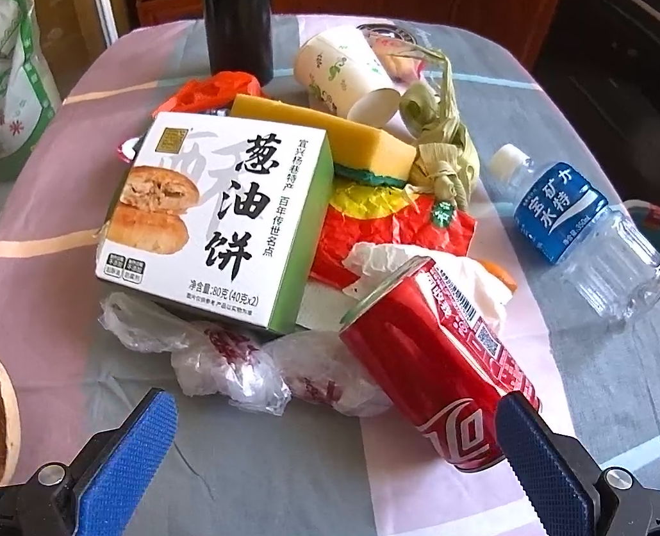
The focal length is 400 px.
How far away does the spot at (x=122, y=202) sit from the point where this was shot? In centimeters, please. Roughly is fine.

18

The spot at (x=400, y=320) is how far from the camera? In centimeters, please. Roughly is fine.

16

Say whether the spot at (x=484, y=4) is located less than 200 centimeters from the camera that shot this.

Yep.

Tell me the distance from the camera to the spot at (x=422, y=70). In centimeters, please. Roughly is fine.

40

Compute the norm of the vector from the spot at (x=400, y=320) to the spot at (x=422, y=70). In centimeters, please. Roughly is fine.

36

